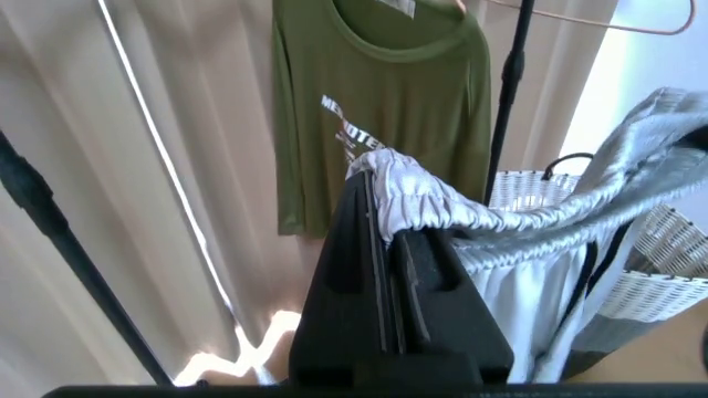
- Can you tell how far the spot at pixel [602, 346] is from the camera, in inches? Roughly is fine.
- 33in
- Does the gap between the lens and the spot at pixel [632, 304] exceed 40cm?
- yes
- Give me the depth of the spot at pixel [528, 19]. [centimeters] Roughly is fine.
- 56cm
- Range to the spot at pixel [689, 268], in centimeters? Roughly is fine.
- 77cm
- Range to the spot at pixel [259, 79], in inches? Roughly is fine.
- 25in
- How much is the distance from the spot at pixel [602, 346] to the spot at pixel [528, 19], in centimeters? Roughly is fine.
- 75cm
